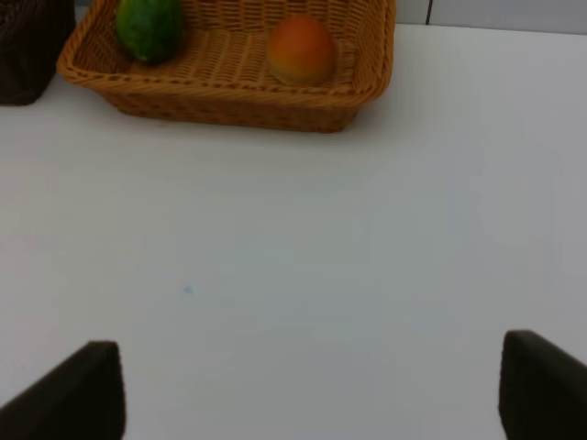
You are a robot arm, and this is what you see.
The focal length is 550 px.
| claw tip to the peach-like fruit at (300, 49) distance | 44.5 cm |
